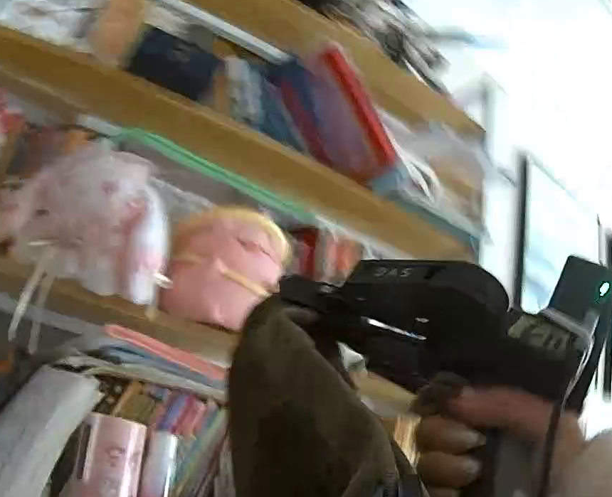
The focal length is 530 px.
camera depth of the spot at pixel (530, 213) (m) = 2.05
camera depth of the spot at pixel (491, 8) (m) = 1.90
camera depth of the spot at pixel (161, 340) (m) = 0.58
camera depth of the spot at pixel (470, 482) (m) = 0.24
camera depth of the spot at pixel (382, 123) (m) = 0.77
